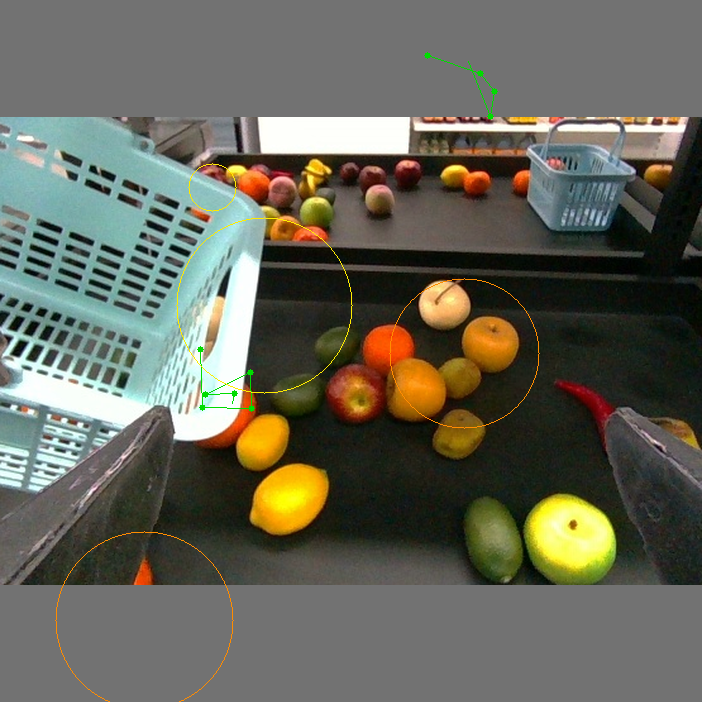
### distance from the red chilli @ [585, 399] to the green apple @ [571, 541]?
I'd say 29.6 cm.

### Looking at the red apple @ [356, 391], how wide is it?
7.8 cm

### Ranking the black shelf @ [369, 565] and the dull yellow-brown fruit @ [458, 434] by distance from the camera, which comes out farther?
The dull yellow-brown fruit lies farther out.

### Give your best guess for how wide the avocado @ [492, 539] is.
roughly 5.5 cm

